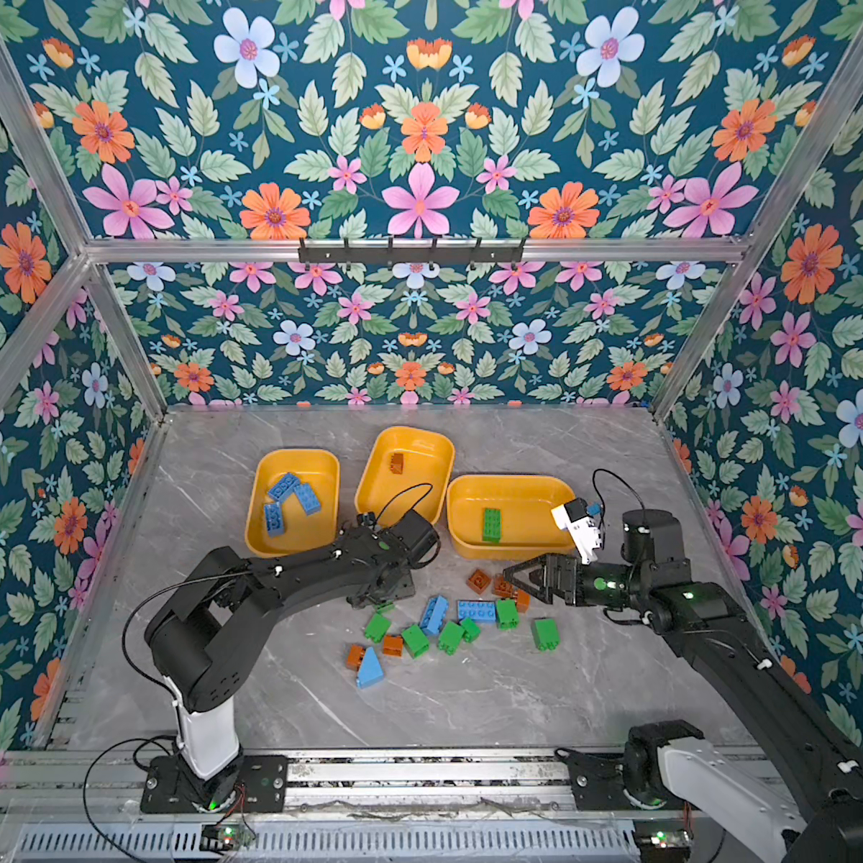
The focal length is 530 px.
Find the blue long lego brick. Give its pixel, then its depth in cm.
(290, 481), 106.4 cm
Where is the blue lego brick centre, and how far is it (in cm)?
(434, 607), 89.4 cm
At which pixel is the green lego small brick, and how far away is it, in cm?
(451, 634), 86.5 cm
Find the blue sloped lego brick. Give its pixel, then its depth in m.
(370, 673), 0.830 m
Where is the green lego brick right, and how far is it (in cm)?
(546, 633), 89.1 cm
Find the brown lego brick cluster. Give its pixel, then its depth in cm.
(478, 580), 94.2 cm
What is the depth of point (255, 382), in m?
1.21
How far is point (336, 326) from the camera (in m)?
1.09
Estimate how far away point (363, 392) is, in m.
1.23
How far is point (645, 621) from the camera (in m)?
0.59
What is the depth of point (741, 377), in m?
1.00
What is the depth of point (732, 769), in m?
0.58
